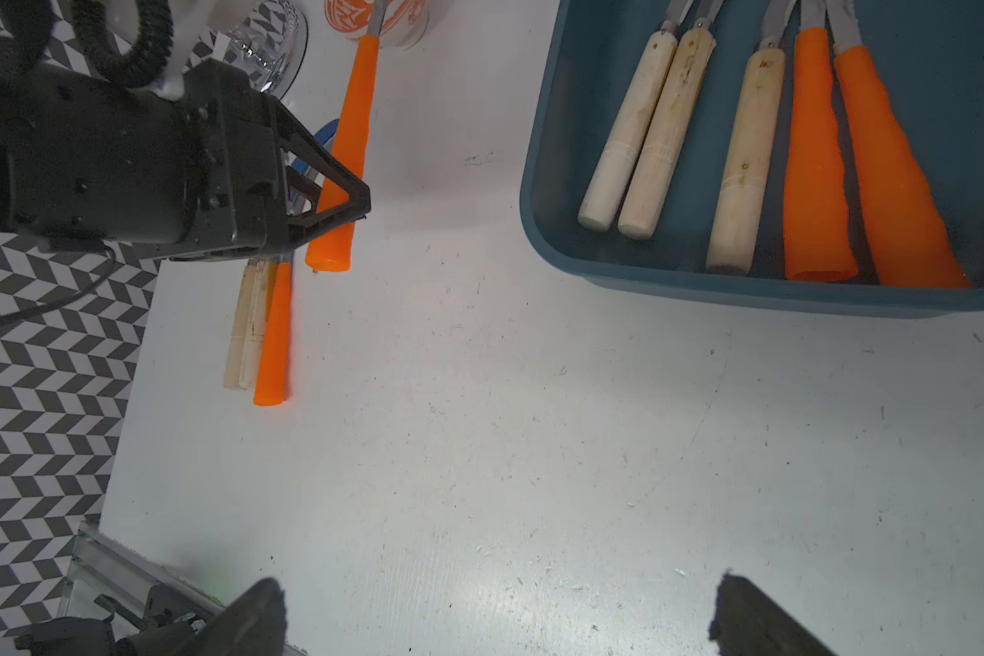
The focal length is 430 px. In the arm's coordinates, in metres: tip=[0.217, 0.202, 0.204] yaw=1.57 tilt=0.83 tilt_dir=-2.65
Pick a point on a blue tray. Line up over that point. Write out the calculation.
Blue tray: pixel (958, 16)
Spot straight below the gripper: (619, 510)
Gap right in the picture ~ 0.192 m
Gap up in the picture ~ 0.241 m
Picture right, in the arm's axes = (cos(yaw), sin(yaw)) = (cos(1.57), sin(1.57)) = (0.001, 1.000)
Picture up, in the arm's axes = (-sin(yaw), cos(yaw)) = (-1.000, 0.001)
Move = gap right * picture right + gap up * picture up = 0.192 * (0.001, 1.000) + 0.241 * (-1.000, 0.001) = (-0.241, 0.192) m
Goal = tip + move = (0.217, 0.202) + (-0.241, 0.192) = (-0.024, 0.394) m
Distance to move = sqrt((-0.241)**2 + 0.192**2) = 0.308 m
Lined up already (within 0.02 m)? 0.308 >= 0.02, so no
